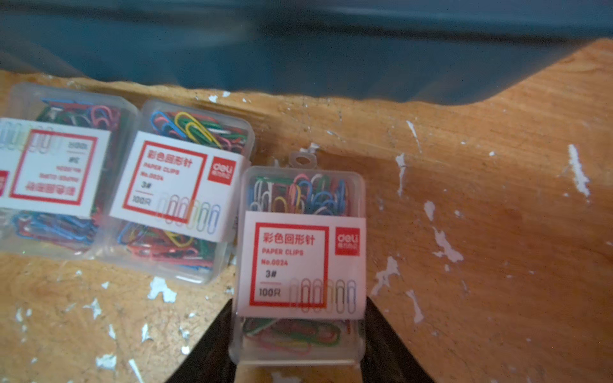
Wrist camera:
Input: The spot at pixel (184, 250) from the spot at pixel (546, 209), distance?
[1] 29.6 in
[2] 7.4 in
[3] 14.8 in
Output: 2
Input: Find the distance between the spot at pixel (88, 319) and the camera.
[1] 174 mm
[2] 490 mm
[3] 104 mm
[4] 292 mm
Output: 3
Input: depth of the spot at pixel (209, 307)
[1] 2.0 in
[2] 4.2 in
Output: 2
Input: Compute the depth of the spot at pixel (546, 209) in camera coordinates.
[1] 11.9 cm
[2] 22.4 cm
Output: 1
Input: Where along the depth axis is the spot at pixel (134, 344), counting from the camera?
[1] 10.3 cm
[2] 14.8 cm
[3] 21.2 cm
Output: 1
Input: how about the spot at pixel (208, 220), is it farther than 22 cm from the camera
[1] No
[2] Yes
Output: 1
